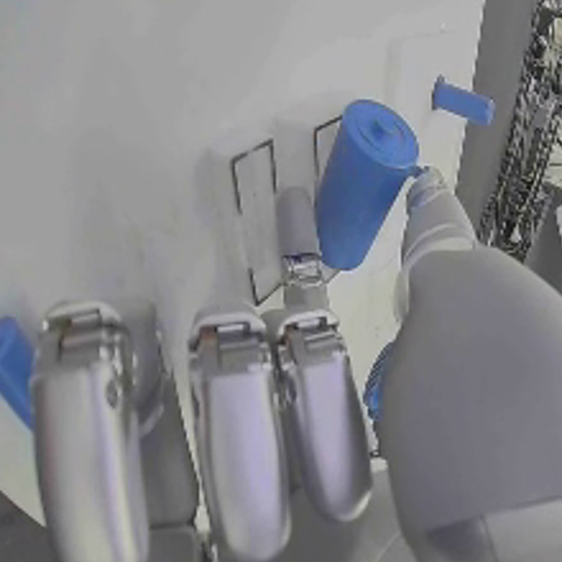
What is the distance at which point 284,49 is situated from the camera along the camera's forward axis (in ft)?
0.41

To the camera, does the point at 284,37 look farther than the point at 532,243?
No

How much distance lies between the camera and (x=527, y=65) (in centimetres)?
43.5

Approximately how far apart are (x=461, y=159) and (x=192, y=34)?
0.32m

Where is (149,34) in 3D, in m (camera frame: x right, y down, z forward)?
(-0.042, -0.056, 0.092)

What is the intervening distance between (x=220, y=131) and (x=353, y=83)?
7.7 centimetres

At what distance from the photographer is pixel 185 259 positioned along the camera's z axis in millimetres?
129

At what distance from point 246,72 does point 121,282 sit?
72mm

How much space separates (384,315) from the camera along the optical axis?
0.956 ft

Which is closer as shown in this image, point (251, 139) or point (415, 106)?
point (251, 139)

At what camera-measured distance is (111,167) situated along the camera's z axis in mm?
99

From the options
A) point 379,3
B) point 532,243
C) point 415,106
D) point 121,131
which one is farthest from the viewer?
point 532,243

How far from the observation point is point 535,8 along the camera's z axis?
379 millimetres

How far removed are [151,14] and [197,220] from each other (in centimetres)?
5.9

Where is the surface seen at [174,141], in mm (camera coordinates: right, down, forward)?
(-36, -35, 111)

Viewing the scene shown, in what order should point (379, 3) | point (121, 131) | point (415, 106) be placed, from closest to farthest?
point (121, 131) < point (379, 3) < point (415, 106)

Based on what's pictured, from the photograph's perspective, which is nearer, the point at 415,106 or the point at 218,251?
the point at 218,251

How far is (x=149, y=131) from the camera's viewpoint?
0.10 meters

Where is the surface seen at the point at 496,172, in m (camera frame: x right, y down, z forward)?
(0.367, -0.155, 0.504)

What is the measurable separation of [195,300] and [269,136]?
5.9 cm

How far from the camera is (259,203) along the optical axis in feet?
0.47

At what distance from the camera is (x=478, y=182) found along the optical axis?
42.7 centimetres
